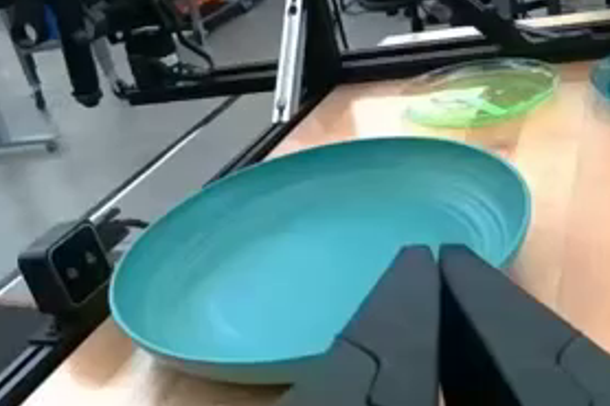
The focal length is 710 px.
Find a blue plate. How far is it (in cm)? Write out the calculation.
Location: (244, 279)
Edge pixels: (139, 344), (487, 153)
Apparent span = √((487 - 139)² + (344 - 153)²) = 397 px
Real span ≈ 25.0 cm
Distance from the camera = focal length × real span / apparent span = 710 × 25.0 / 397 = 44.7 cm
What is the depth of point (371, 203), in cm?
50.2
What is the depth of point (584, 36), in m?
0.715
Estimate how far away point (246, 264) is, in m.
0.468
